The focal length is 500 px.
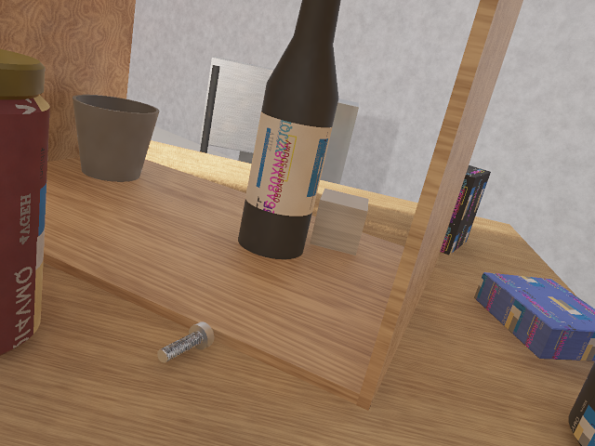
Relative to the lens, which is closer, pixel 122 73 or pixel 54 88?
pixel 54 88

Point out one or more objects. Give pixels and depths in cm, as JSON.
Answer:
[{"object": "cube", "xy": [339, 221], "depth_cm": 45.9}, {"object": "bolt", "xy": [195, 339], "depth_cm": 28.5}, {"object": "cup", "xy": [112, 136], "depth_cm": 49.4}, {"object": "box", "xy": [540, 315], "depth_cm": 37.7}]

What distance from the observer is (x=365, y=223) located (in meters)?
0.590

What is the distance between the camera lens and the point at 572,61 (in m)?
2.513

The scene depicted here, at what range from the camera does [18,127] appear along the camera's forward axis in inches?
8.45

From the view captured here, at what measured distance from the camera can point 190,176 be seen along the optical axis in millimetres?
596

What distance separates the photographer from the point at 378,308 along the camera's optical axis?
37.5 centimetres

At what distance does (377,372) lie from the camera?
0.266m

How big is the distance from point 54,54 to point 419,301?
16.87 inches

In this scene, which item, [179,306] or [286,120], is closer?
[179,306]

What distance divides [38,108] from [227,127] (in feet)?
5.679

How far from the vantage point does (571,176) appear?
2.589m

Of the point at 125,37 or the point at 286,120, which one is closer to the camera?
the point at 286,120

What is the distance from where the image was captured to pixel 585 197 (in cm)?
256.4

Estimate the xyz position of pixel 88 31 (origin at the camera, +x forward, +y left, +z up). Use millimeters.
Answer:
(530, 223, 205)

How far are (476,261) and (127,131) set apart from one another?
393 mm

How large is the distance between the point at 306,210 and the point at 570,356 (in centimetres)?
23.1

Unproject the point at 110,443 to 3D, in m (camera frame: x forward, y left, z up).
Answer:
(0.217, 0.082, -0.097)
